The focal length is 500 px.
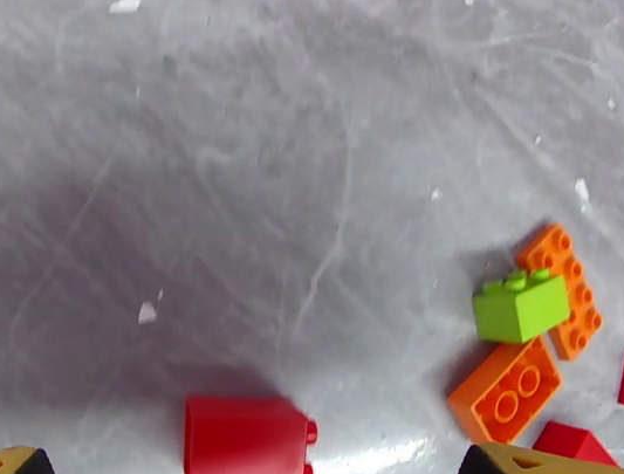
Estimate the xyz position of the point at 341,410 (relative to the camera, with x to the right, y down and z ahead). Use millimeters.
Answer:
(13, 70, 190)

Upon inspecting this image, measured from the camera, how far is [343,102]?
0.666ft

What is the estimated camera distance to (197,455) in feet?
0.463

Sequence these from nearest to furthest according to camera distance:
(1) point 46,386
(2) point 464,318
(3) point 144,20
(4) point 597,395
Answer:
1. (1) point 46,386
2. (3) point 144,20
3. (2) point 464,318
4. (4) point 597,395

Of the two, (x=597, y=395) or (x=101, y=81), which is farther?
(x=597, y=395)

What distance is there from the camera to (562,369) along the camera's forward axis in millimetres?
228

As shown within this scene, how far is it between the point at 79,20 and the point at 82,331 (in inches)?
5.02

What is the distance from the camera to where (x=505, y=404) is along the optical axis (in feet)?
0.634

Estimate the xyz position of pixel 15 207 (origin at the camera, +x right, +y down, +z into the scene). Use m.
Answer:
(-0.111, -0.011, 0.159)

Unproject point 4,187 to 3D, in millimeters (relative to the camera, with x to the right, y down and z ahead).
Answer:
(-116, -19, 158)

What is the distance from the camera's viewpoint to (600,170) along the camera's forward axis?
251mm

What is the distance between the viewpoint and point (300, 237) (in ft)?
0.628

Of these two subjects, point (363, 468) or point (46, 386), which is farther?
point (363, 468)

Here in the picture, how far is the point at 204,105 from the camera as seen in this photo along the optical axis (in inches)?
7.29

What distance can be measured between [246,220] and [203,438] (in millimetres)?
83

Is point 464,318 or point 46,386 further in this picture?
point 464,318

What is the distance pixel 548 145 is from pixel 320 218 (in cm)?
14.0

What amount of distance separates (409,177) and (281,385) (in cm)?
10.2

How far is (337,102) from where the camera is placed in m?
0.202

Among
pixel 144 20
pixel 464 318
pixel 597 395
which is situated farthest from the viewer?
pixel 597 395

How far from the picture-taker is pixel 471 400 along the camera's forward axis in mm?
186

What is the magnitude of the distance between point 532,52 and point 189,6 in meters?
0.188

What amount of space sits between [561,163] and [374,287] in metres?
0.135
